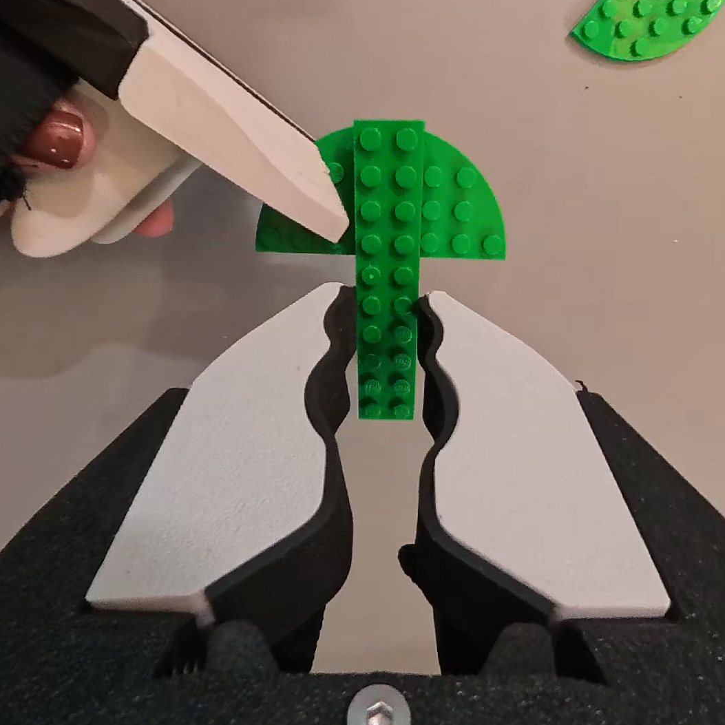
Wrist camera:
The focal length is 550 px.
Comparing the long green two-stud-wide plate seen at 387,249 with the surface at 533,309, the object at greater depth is the surface at 533,309.
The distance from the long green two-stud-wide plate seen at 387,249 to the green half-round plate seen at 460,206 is 2 cm.
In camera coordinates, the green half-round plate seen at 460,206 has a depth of 14 cm.
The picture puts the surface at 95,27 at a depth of 10 cm.
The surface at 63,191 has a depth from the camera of 12 cm.
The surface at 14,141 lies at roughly 10 cm from the camera.
